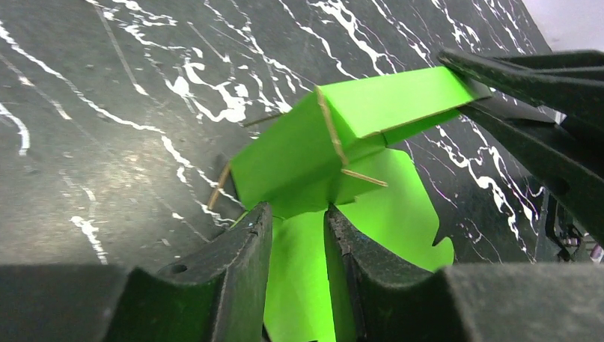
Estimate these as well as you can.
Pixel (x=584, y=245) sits 40 cm from the camera.
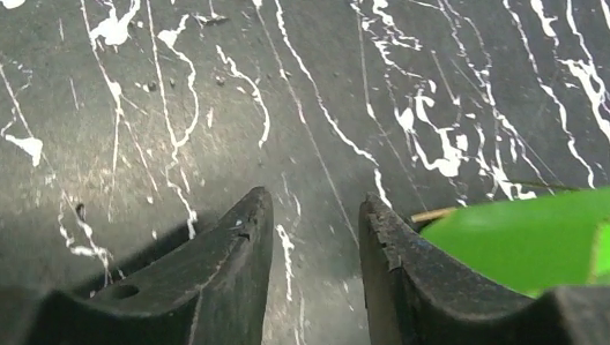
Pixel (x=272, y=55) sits 19 cm from the camera.
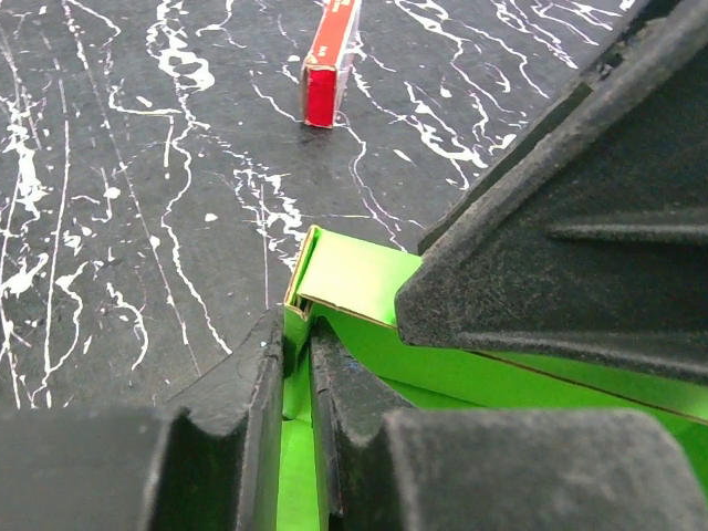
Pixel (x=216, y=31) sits 29 cm from the camera.
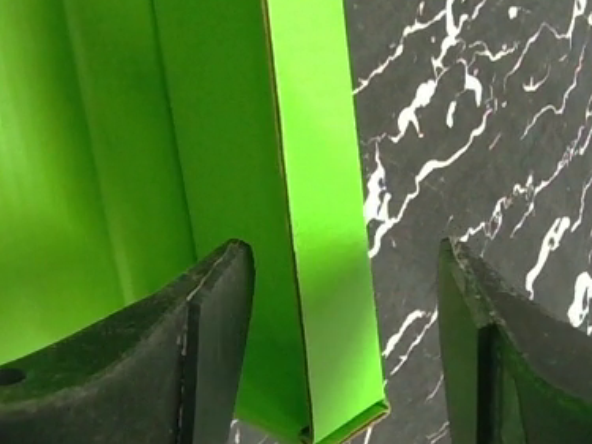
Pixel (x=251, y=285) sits 15 cm from the camera.
